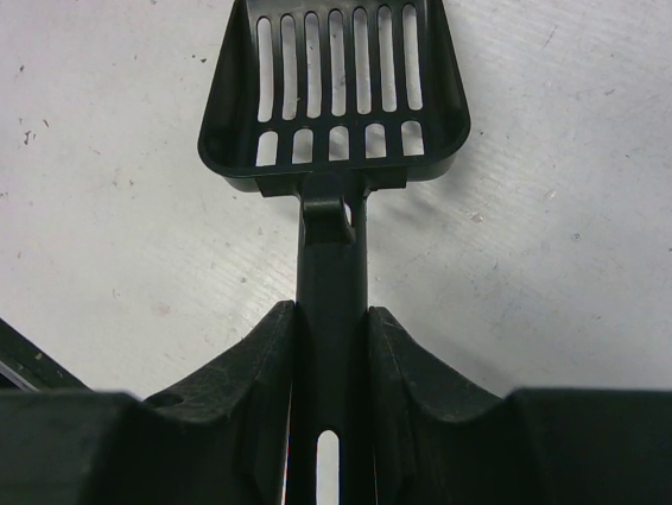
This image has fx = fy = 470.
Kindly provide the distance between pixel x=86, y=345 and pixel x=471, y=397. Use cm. Just about 26.3 cm.
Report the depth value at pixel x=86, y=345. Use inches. Estimated at 10.8 in.
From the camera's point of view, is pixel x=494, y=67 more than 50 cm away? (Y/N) N
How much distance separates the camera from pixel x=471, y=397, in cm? 7.7 cm from the camera.
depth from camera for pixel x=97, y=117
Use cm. It's roughly 27.2 cm from the lens.
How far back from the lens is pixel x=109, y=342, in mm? 270 mm or so.
